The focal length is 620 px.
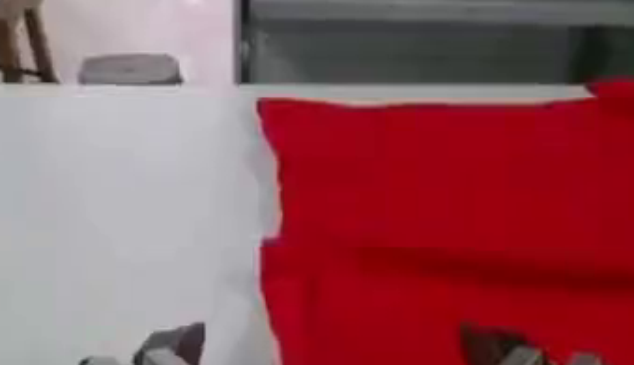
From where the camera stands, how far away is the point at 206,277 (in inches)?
11.85

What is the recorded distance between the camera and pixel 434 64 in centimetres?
165.2

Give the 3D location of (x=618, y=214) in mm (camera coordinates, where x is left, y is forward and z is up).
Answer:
(-178, 369, -19)

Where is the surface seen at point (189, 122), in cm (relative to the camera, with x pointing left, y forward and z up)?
(9.8, 47.4, 4.6)

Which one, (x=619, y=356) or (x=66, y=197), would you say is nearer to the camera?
(x=619, y=356)

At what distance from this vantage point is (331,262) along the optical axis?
31.0 cm

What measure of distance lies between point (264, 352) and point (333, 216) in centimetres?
11.1

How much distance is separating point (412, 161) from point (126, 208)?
0.190 meters

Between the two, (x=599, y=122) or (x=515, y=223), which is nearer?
(x=515, y=223)

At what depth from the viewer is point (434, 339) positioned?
0.859ft

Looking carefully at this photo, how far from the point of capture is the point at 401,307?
28.0 cm

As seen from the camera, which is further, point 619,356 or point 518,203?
point 518,203

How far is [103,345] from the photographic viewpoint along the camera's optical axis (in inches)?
10.03

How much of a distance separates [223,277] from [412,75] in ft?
4.694

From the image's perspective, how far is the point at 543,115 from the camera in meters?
0.509

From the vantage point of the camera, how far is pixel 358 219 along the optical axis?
0.350 m

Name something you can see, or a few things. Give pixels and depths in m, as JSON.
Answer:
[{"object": "shirt", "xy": [576, 236], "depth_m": 0.346}]

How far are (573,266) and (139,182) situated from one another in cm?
25.4
